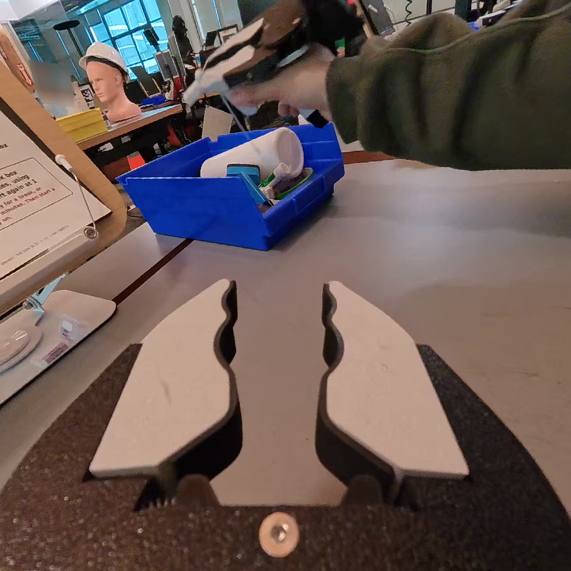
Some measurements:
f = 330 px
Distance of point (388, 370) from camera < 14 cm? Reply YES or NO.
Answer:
YES.
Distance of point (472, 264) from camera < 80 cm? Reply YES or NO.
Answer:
YES.
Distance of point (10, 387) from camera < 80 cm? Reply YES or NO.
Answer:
YES.
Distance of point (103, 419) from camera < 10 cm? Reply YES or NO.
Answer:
YES.
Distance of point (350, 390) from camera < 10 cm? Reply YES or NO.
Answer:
YES.
